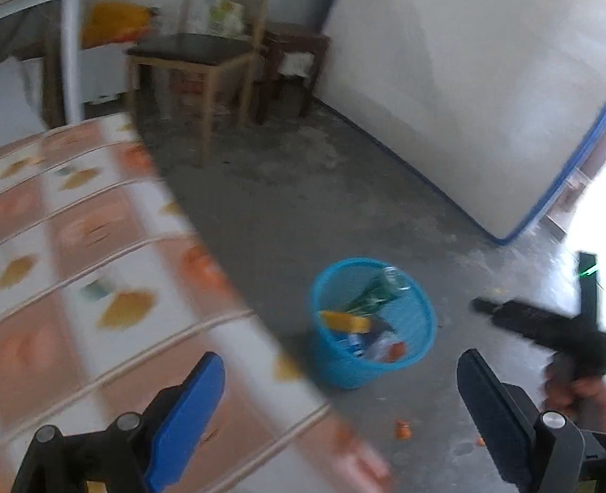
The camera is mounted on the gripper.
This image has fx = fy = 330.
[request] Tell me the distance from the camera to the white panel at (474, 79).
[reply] The camera is 107 cm from the white panel at (474, 79).
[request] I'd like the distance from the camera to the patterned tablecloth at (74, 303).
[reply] Close to 21 cm.
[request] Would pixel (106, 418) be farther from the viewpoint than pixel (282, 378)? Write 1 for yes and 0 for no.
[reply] 0
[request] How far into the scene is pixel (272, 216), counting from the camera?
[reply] Approximately 104 cm.
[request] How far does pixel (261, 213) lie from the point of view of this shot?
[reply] 104 cm.
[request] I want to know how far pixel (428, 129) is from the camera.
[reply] That's 131 cm.
